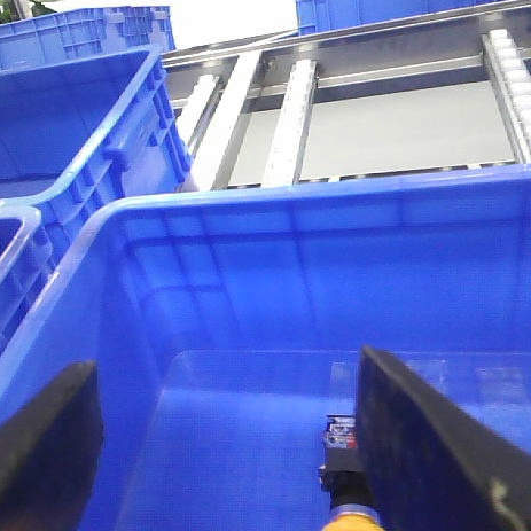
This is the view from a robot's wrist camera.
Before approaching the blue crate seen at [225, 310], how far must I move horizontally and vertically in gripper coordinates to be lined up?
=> right: 0.3 cm / down: 14.0 cm
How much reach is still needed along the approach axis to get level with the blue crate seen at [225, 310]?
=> 30.9 cm
